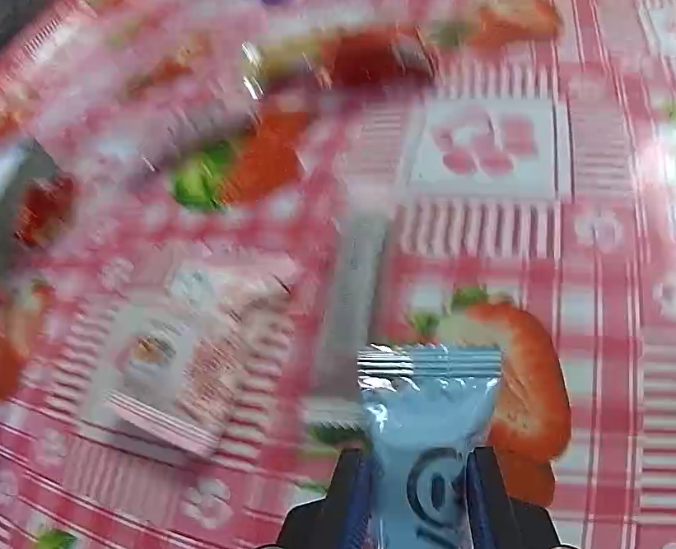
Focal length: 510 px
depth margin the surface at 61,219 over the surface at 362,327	12.0 cm
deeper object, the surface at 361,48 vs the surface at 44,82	the surface at 44,82
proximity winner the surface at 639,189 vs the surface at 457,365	the surface at 457,365
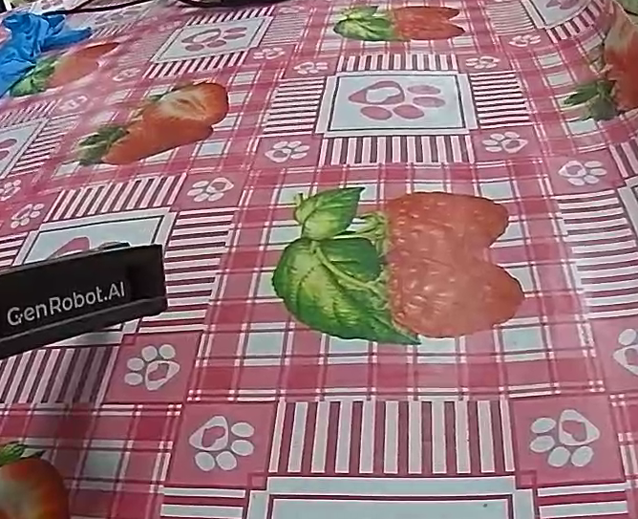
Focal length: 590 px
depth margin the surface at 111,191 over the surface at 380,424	10.8 cm
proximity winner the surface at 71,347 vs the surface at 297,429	the surface at 297,429
